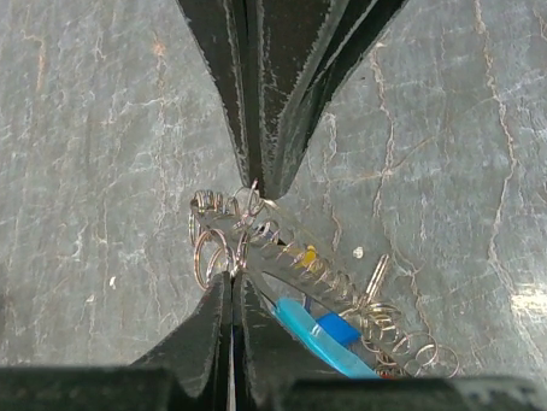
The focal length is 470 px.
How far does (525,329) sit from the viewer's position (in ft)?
0.834

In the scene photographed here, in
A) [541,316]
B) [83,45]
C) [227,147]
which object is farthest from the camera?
[83,45]

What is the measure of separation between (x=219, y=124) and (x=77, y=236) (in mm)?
163

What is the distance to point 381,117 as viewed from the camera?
0.334 m

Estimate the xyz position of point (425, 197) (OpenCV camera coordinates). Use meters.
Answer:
(0.094, -0.005, 0.301)

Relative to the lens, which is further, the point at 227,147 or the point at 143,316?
the point at 227,147

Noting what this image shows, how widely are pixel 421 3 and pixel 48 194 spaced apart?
1.199 ft

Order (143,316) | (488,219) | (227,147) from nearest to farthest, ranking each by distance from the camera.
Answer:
1. (488,219)
2. (143,316)
3. (227,147)

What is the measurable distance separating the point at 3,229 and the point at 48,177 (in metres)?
0.073

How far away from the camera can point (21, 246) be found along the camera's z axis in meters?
0.439

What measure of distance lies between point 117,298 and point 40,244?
0.118 m

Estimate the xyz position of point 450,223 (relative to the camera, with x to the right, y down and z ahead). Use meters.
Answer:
(0.105, 0.011, 0.290)

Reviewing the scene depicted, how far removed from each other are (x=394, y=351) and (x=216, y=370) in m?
0.220

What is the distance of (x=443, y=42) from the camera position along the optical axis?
33.6 centimetres

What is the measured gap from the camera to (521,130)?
0.963ft

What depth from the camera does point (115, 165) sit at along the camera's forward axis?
0.424 m

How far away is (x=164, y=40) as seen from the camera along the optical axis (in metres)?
0.459

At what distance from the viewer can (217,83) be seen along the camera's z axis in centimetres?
10.7

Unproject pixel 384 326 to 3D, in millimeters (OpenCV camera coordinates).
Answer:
(65, 71, 281)

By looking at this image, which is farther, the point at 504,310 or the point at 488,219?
the point at 488,219

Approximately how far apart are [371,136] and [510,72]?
92mm

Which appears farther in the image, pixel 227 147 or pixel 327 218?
pixel 227 147

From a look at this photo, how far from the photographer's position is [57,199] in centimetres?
44.1
